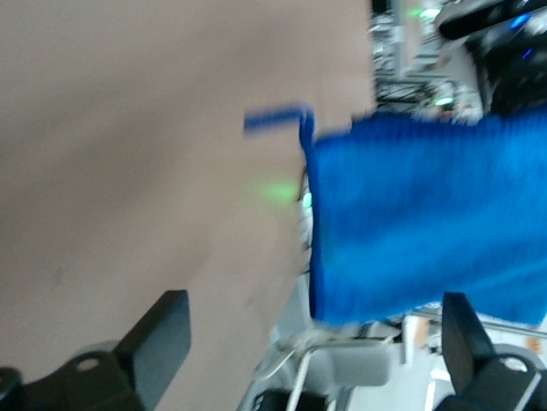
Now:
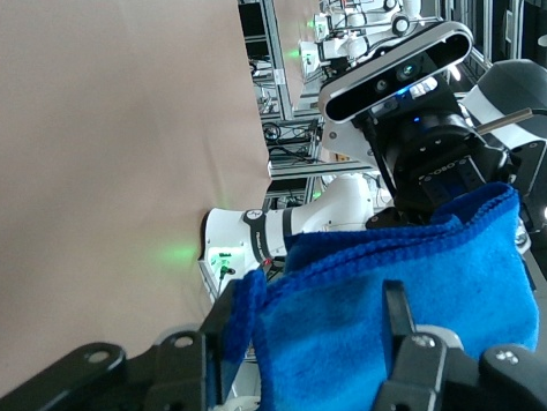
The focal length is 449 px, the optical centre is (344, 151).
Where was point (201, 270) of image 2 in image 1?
[297, 212]
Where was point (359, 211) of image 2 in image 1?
hidden
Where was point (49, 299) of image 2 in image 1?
[172, 211]
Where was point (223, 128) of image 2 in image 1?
[336, 80]
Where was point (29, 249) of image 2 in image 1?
[162, 166]
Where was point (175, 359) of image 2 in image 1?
on the gripper
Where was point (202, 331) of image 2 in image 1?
on the gripper
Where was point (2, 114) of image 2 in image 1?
[154, 46]
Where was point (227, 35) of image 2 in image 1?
out of view
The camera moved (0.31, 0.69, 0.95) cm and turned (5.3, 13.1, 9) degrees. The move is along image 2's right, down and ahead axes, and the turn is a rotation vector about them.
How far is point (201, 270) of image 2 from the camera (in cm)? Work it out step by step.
In image 1: (297, 212)
Lens distortion: small
With the camera's turn undone = (297, 212) rotated by (-5.3, -13.1, -9) degrees = (202, 275)
Parallax in y = 275 − 270 = 5 px, too small to triangulate
Depth ≈ 103.5 cm
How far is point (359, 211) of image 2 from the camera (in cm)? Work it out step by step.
In image 1: hidden, so can't triangulate
Depth ≈ 99.8 cm
